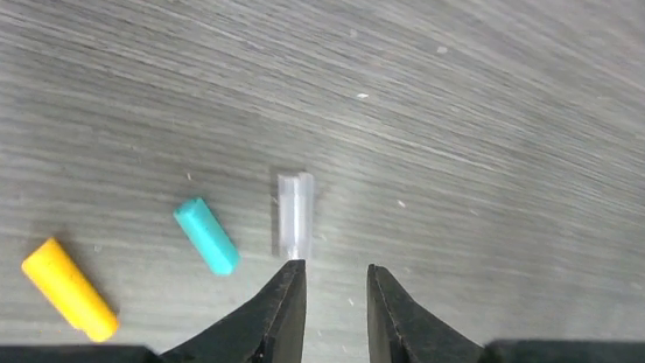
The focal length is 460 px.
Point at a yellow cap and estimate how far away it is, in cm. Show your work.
Position in the image: (49, 267)
Opposite edges: (35, 250), (109, 337)
Size in the image = √((109 − 35)² + (337 − 250)²) = 114 px
Real size ≈ 4.1 cm
Depth = focal length × real size / size in the image = 460 × 4.1 / 114 = 16.5 cm
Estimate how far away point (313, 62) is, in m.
0.18
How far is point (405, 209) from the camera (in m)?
0.22
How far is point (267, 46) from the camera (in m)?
0.17
